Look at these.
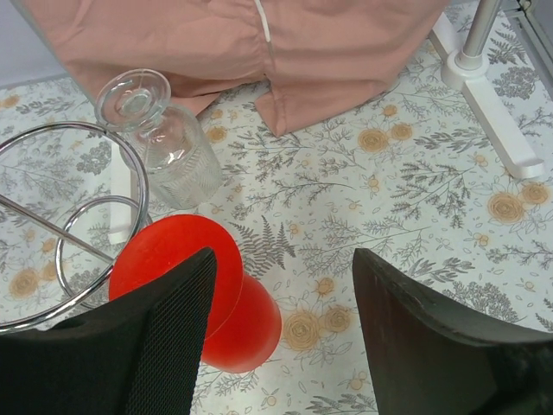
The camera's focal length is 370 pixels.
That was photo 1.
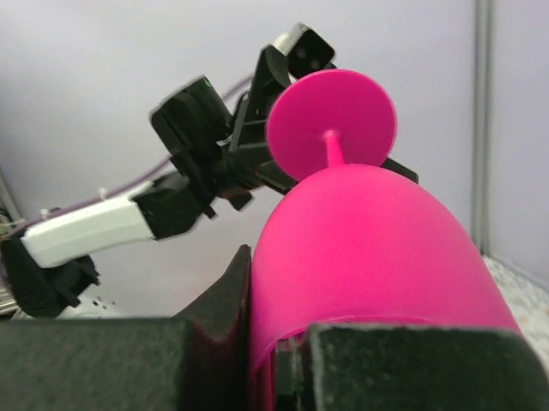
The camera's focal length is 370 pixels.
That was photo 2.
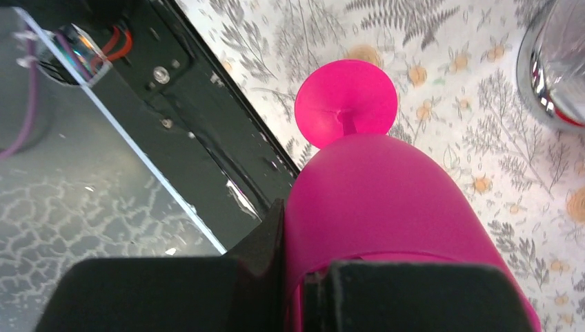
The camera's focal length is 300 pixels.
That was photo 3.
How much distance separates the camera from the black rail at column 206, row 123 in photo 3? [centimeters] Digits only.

32.2

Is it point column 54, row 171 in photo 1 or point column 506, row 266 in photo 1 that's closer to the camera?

point column 506, row 266 in photo 1

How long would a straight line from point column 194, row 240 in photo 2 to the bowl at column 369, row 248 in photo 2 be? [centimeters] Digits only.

76.0

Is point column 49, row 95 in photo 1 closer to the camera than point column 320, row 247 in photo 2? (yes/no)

no

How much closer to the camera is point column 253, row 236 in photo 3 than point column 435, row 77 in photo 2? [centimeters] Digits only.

72.7

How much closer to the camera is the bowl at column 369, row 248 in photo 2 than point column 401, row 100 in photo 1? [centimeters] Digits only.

43.6

